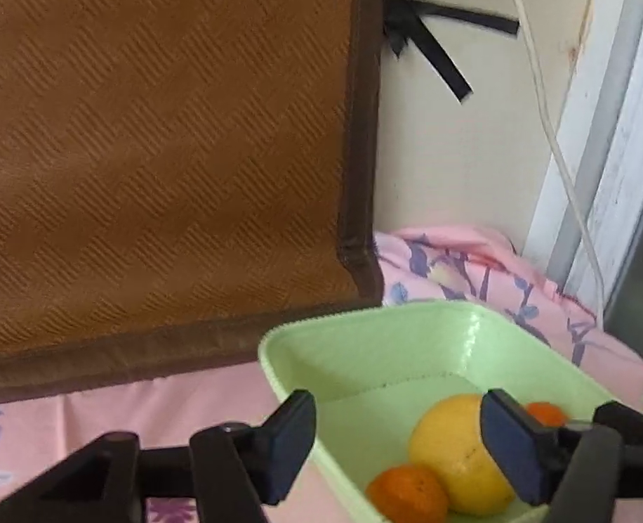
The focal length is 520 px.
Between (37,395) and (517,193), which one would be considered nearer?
(37,395)

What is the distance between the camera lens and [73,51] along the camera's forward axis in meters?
0.303

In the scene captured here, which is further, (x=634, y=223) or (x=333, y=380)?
(x=634, y=223)

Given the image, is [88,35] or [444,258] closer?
[88,35]

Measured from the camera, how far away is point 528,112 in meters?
0.522

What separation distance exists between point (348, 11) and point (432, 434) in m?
0.305

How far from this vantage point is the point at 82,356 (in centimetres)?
32.6

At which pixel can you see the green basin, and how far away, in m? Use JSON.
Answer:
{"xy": [467, 334], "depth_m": 0.351}

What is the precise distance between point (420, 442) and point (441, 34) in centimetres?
35.8

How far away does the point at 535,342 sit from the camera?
314 mm

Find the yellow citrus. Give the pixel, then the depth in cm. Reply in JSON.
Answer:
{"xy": [460, 454], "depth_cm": 22.3}

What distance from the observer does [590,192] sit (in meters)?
0.526

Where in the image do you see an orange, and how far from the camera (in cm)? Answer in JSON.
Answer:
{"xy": [408, 500], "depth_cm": 20.6}

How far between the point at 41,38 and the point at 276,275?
26.0cm

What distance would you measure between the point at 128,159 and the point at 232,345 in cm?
15.0

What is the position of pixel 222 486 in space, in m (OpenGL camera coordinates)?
(-0.018, -0.037, -0.081)

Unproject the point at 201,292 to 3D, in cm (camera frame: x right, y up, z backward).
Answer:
(-9.4, -2.3, -40.1)

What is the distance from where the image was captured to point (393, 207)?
49.6 centimetres

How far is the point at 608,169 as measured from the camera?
1.670 ft

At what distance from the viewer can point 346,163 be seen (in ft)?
1.400
